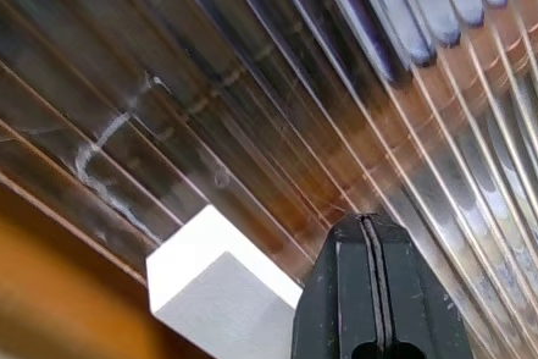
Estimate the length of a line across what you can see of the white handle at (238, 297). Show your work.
Actual size ≈ 2.1 cm
Opposite edges: (196, 344), (272, 262)
Size in pixels = √((272 - 196)² + (344 - 262)²) = 112 px
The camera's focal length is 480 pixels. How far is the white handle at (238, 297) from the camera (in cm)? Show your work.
Depth = focal length · actual size / size in pixels = 480 · 2.1 / 112 = 9.0 cm
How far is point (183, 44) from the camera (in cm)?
9.4
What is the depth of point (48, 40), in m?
0.09
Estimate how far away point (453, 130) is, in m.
0.14
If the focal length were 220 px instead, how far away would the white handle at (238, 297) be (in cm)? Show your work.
Depth = focal length · actual size / size in pixels = 220 · 2.1 / 112 = 4.1 cm
